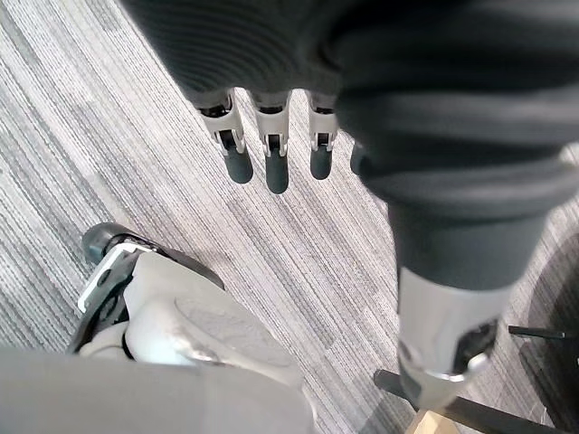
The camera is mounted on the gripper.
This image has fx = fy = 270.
Compared with the surface at (x=223, y=141), is the surface at (x=298, y=412) farther from the camera? Reply YES or NO.
NO
Which object, the surface at (x=172, y=315) or the surface at (x=253, y=233), has more distance to the camera? Answer in a sentence.
I'd go with the surface at (x=253, y=233).
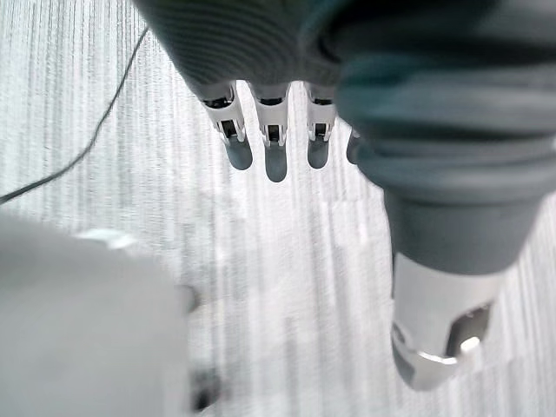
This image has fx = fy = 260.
Compared with the surface at (x=102, y=187), is the surface at (x=377, y=296) farther from the camera? Reply YES or NO.
YES
Which object, the surface at (x=414, y=189) or the surface at (x=273, y=141), has more distance to the camera? Answer in a sentence.
I'd go with the surface at (x=273, y=141).
